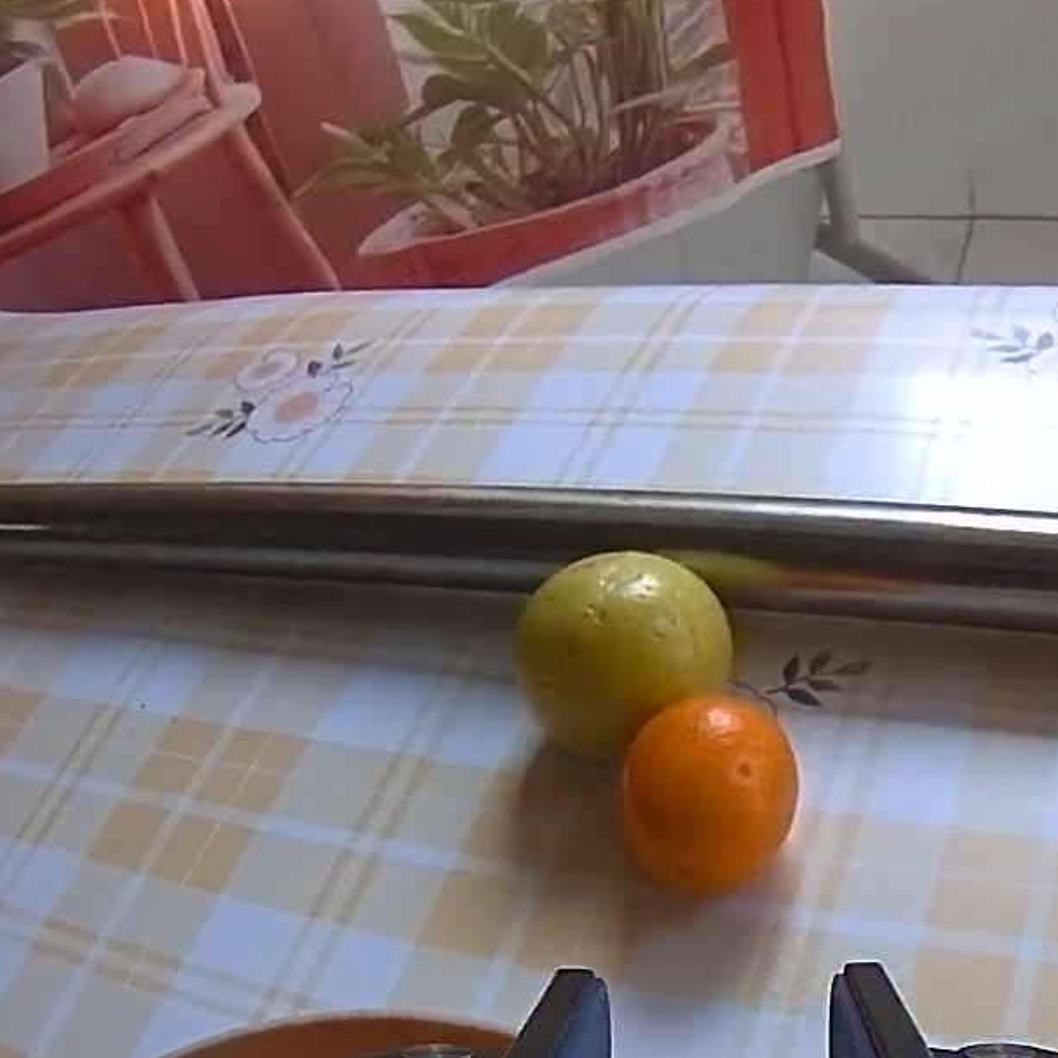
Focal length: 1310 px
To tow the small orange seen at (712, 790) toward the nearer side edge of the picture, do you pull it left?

no

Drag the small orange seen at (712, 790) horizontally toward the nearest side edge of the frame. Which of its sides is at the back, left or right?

left

